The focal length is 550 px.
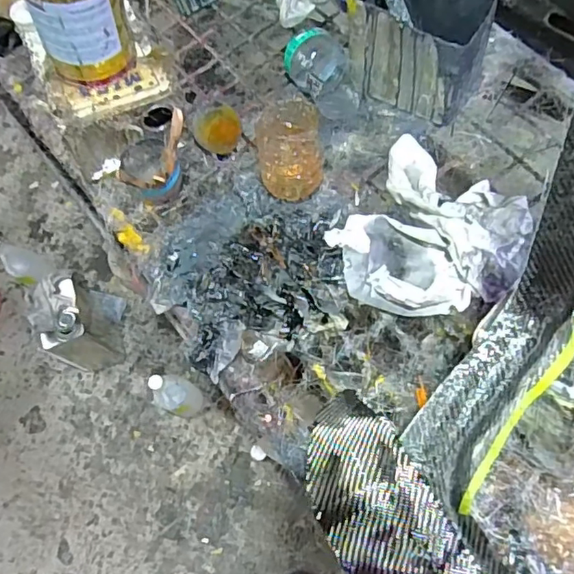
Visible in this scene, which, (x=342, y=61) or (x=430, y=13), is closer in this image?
(x=430, y=13)

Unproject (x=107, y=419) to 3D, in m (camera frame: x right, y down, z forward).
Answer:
(-0.469, 0.346, 1.422)

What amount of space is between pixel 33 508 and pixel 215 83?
45.47 inches

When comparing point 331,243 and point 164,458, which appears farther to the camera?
point 164,458

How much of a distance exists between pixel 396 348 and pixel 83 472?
106.1 centimetres

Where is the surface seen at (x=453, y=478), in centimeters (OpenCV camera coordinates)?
(13.0, 14.9, 42.4)

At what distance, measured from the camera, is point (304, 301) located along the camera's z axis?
64.4 centimetres

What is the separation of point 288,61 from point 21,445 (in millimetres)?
1206

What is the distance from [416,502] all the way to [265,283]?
0.315 meters

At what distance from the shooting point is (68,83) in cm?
67.7

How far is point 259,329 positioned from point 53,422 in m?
1.030

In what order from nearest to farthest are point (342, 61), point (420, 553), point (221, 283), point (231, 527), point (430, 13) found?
1. point (420, 553)
2. point (221, 283)
3. point (430, 13)
4. point (342, 61)
5. point (231, 527)

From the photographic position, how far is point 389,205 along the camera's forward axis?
71.0 centimetres

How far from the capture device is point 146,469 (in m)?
1.356

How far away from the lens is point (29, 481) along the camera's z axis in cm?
139.8

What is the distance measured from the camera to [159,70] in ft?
2.286

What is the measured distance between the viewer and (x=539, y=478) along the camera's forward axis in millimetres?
557

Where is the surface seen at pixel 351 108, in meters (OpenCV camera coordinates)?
(0.090, -0.248, 0.759)

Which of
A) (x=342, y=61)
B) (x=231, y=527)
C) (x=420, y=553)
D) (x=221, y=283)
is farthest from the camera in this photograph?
(x=231, y=527)

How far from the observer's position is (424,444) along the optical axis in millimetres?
430

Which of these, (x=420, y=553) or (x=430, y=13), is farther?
(x=430, y=13)

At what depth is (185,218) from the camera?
2.383 ft

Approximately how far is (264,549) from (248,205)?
89.2cm
